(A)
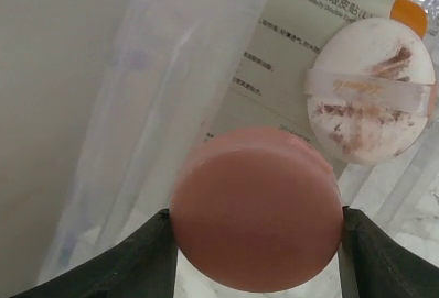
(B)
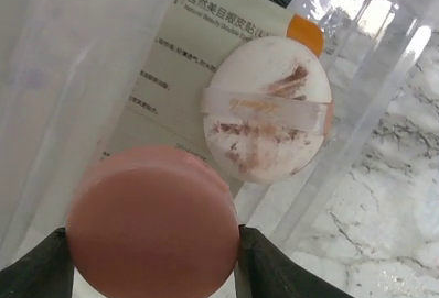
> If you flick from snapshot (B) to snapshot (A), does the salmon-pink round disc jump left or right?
Right
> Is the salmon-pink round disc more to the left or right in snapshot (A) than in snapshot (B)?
Right
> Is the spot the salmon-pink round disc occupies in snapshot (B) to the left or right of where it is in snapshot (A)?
Left
